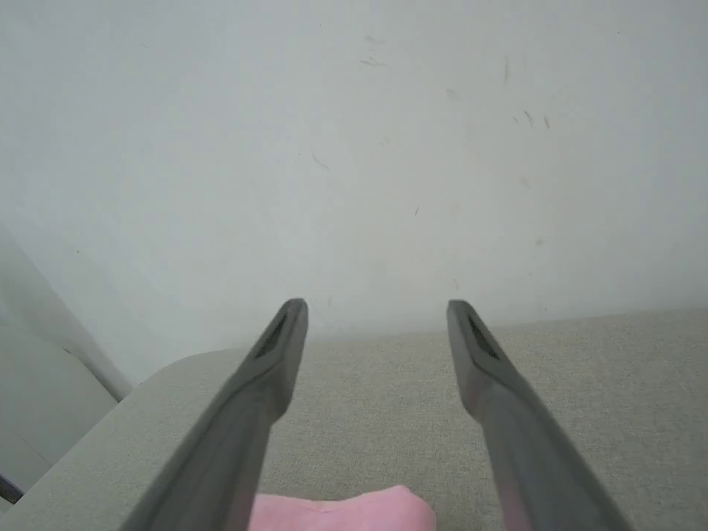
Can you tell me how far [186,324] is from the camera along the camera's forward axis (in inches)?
32.59

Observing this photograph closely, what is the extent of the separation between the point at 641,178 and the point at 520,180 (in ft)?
0.446

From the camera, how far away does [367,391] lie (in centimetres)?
37.1

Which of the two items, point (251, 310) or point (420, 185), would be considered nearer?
point (420, 185)

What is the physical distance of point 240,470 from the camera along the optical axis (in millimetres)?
65

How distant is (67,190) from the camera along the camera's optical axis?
733 millimetres

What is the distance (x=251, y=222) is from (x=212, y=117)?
0.554ft

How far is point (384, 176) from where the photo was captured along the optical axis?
50.4 centimetres

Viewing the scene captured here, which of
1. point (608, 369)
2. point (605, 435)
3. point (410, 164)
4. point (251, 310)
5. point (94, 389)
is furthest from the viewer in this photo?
point (94, 389)

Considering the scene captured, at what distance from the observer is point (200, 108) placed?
55.0cm

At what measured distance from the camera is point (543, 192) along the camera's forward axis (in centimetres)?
44.4

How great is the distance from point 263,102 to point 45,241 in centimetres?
67.9

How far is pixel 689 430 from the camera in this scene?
0.220 m

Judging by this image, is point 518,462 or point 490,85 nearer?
point 518,462

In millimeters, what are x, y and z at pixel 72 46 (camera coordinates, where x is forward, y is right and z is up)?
(575, -442, 343)

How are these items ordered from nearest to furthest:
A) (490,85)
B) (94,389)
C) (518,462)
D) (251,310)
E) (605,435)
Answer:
(518,462) < (605,435) < (490,85) < (251,310) < (94,389)

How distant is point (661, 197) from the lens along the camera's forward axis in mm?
401

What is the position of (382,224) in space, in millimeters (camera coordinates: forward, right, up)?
(543, 43, 61)

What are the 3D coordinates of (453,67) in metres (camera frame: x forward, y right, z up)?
(0.409, 0.114, 0.229)

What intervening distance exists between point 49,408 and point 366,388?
0.977 metres

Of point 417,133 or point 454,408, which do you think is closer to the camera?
point 454,408

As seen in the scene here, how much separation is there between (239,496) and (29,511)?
1.783 feet

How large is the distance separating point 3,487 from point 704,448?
122.4 cm
